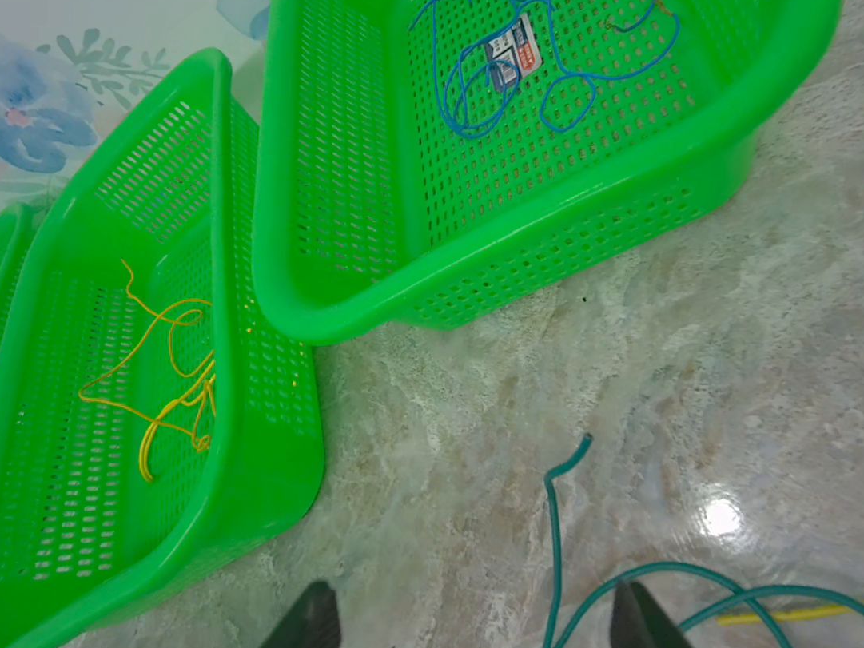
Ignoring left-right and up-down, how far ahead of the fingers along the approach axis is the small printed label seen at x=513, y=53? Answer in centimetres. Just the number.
33.9
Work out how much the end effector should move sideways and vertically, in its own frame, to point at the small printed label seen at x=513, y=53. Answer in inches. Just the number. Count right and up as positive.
[0.7, 2.6]
